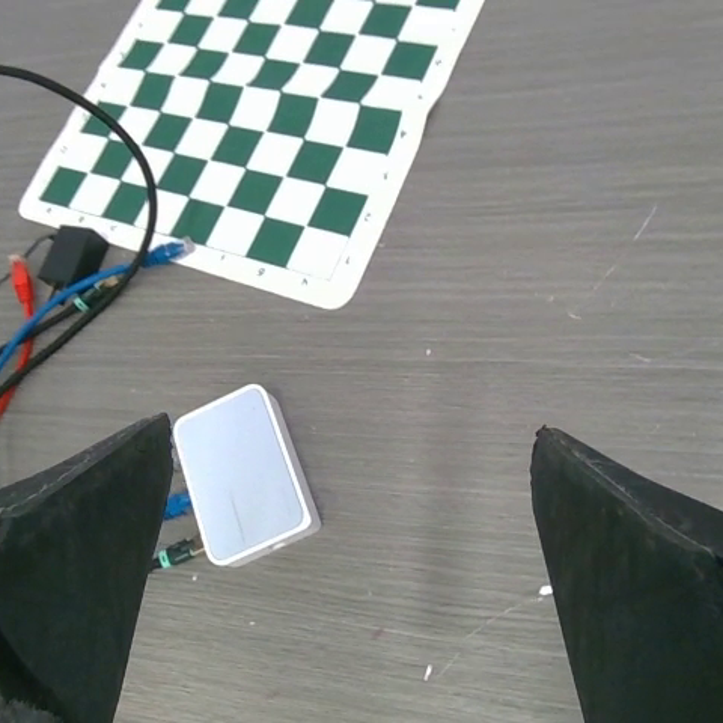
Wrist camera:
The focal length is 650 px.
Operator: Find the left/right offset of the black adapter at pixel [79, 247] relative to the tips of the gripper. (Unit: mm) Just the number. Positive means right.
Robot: -216
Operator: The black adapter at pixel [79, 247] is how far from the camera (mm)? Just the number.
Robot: 510
